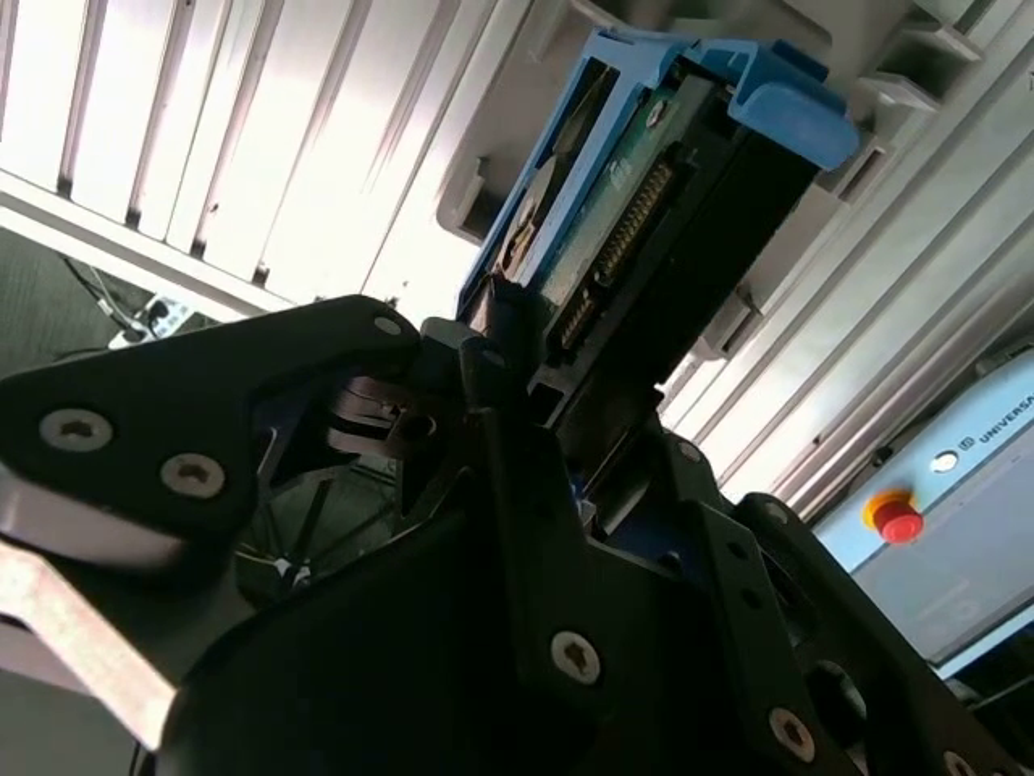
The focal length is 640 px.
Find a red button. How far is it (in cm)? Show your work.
Position in the image: (899, 524)
Edge pixels: (882, 506), (915, 539)
Size in the image = √((915 - 882)² + (539 - 506)²) = 47 px
True size ≈ 3.1 cm
Depth = focal length × true size / size in the image = 640 × 3.1 / 47 = 42.2 cm
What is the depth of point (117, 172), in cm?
37.3
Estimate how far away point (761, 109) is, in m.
0.10
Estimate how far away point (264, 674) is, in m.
0.06
